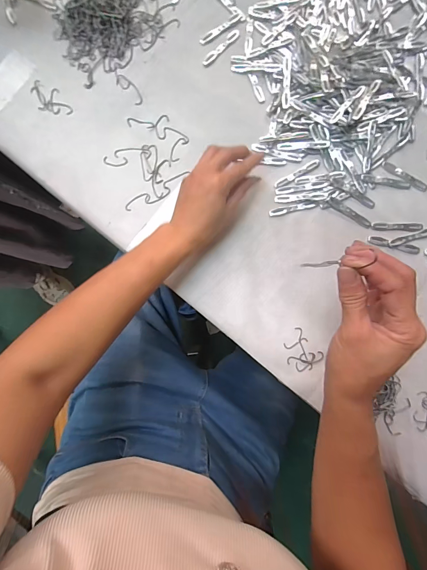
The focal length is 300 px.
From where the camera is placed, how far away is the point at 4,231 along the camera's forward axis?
0.664m

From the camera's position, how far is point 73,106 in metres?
0.423

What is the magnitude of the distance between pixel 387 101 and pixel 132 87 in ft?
1.165

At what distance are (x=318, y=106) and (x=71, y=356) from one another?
43.0cm

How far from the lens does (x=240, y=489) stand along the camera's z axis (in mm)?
386

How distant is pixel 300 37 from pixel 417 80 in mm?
174

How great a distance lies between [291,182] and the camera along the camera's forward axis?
412 millimetres

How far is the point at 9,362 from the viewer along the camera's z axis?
24.0 centimetres

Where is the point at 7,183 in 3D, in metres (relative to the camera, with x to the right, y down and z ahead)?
(-0.404, -0.199, 0.591)

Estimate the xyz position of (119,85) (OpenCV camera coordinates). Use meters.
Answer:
(-0.132, -0.281, 0.423)

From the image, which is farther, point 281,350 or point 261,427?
point 261,427

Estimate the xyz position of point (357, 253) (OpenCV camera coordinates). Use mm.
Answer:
(109, -24, 228)

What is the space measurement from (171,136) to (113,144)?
0.082 m

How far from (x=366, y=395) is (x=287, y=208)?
26.0 centimetres

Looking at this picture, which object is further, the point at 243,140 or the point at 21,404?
the point at 243,140

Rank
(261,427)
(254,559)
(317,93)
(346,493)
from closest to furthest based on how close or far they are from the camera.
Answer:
(254,559) < (346,493) < (317,93) < (261,427)

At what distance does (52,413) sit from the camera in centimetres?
25.6

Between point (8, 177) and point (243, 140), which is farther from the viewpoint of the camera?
point (8, 177)

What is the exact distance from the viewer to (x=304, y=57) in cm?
41.1

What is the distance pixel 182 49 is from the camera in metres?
0.426

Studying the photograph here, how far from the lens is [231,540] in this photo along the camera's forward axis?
0.208 metres

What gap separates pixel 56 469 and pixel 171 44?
1.953ft

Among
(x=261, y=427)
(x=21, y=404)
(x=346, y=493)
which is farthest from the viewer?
(x=261, y=427)
